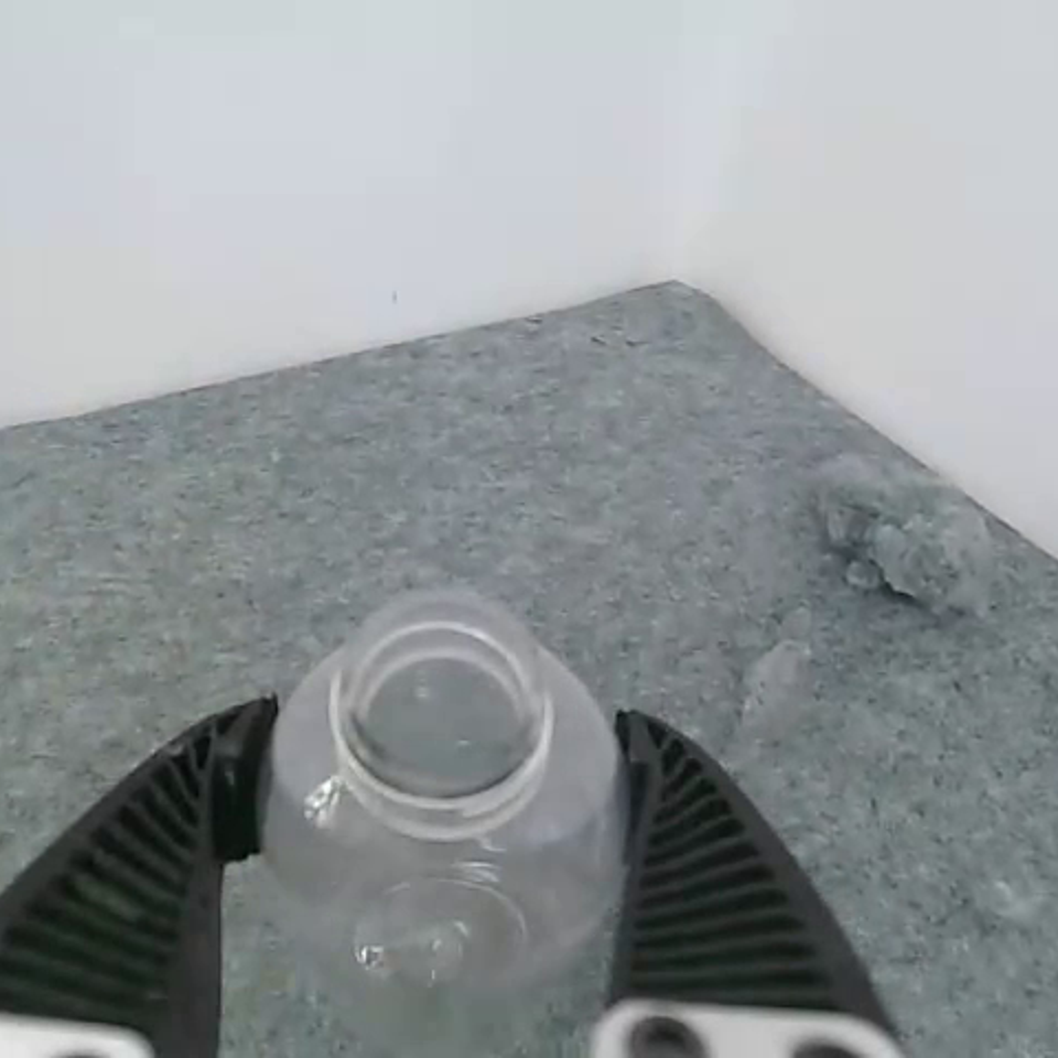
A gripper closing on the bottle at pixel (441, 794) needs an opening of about 4.6cm.
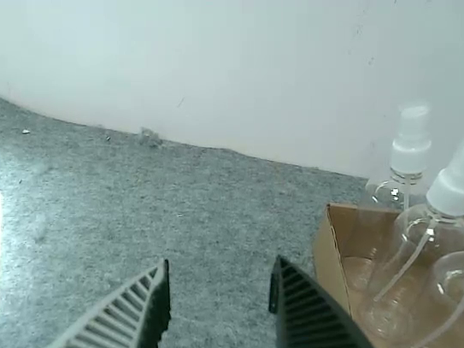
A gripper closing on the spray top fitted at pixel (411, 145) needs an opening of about 2.1cm.
